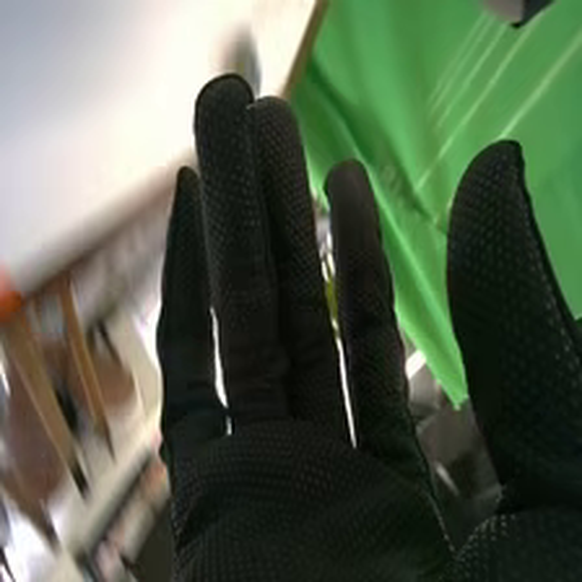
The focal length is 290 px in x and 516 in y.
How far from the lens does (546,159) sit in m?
1.113

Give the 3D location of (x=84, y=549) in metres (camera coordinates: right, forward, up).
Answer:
(-0.425, 0.591, -0.298)

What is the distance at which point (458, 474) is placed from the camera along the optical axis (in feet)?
8.284

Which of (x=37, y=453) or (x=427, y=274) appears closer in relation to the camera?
(x=37, y=453)

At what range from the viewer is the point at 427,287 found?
1407 millimetres

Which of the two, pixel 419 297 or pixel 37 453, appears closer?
pixel 37 453

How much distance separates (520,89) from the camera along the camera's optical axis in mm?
1066

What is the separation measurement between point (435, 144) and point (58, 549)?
1368mm

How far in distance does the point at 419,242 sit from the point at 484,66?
461 mm

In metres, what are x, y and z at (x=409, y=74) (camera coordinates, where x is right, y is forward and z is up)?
(0.452, 1.144, 0.474)

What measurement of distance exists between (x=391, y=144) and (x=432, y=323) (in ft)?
1.833

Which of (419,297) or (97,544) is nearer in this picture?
(97,544)

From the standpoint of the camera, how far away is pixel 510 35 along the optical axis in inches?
40.04

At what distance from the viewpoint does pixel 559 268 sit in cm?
120.5

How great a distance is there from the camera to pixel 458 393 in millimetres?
1492

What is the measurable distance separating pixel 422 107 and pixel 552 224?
1.924ft

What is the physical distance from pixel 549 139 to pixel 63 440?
1.617 metres

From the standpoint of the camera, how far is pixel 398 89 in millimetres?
1175

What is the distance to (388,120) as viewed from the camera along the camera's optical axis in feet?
4.031

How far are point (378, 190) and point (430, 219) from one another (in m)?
0.239

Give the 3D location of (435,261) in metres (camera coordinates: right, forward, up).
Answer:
(0.657, 1.360, 0.073)
